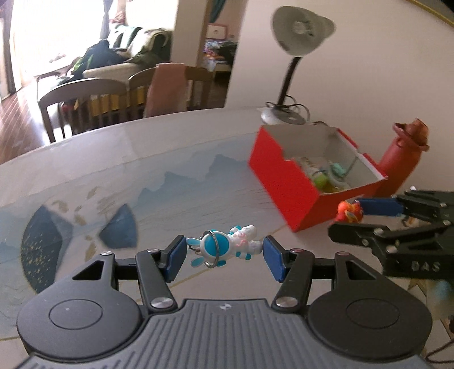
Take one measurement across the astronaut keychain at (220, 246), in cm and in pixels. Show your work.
True span ~ 4.4 cm
Endpoints: (194, 252), (253, 240)
Span in the image = sqrt((253 - 194)**2 + (252 - 240)**2) = 60 px
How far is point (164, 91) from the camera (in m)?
0.917
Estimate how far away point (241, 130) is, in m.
0.600
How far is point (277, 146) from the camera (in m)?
0.381
